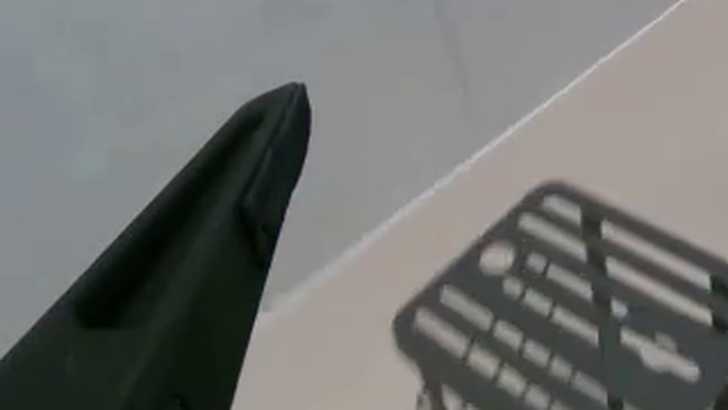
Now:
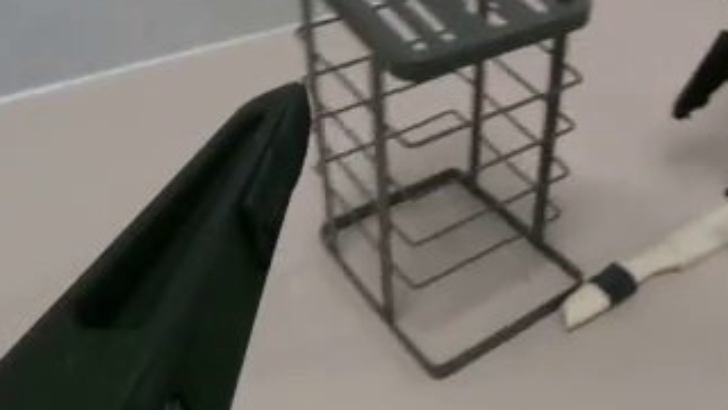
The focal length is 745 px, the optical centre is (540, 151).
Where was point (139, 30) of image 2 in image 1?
hidden
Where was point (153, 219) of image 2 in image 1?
on the gripper
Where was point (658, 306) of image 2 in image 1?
out of view
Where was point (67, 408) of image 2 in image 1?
on the gripper
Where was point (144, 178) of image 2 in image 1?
out of view
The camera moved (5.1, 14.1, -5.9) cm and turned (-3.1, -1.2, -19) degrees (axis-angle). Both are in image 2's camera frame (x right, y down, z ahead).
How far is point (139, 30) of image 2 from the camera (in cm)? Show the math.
In image 1: hidden, so can't triangulate
Depth by eye ≈ 69.2 cm
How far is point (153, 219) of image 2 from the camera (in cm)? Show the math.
In image 1: it moves with the camera, so can't triangulate
Depth by eye ≈ 9.1 cm
